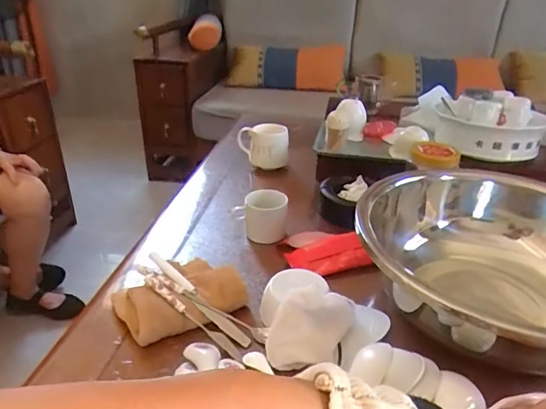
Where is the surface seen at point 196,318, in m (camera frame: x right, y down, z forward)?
(-0.095, 0.142, 0.539)

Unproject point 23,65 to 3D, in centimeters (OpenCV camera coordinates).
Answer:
(-83.7, -46.6, 145.1)

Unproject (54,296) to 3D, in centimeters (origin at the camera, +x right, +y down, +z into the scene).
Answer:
(-63.8, 26.8, 126.6)

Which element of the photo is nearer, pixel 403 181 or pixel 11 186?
pixel 403 181

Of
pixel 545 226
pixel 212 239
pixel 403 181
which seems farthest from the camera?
pixel 212 239

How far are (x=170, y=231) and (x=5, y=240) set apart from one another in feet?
1.442

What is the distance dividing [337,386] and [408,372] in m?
0.210

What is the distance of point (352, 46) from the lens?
2344mm

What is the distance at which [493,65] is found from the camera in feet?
6.945

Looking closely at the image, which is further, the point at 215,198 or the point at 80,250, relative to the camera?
the point at 80,250

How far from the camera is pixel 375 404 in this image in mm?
256

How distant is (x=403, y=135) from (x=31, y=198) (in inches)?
35.57

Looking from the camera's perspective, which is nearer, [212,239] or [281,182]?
[212,239]

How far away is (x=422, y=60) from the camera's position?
7.078ft

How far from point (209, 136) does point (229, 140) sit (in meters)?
0.823

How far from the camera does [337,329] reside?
20.30 inches

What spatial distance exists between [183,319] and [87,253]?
128.4 centimetres

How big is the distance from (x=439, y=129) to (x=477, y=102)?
11.0 centimetres

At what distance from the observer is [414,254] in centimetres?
65.5

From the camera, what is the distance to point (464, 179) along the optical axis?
660mm

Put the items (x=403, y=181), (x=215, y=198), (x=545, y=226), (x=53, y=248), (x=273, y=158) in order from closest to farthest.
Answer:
(x=545, y=226)
(x=403, y=181)
(x=215, y=198)
(x=273, y=158)
(x=53, y=248)

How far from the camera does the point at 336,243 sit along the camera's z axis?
2.256ft

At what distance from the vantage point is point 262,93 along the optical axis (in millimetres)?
1980
